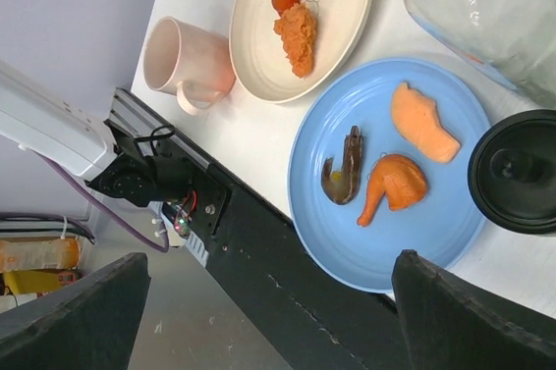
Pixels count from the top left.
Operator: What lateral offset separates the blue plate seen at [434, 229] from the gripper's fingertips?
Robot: right: 13.1 cm
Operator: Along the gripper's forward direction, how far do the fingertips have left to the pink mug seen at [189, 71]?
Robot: 35.5 cm
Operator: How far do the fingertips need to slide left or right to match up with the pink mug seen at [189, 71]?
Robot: left: 9.9 cm
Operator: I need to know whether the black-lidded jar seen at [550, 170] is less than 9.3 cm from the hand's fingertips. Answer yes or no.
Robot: no
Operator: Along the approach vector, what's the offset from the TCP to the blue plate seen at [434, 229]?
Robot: 12.4 cm
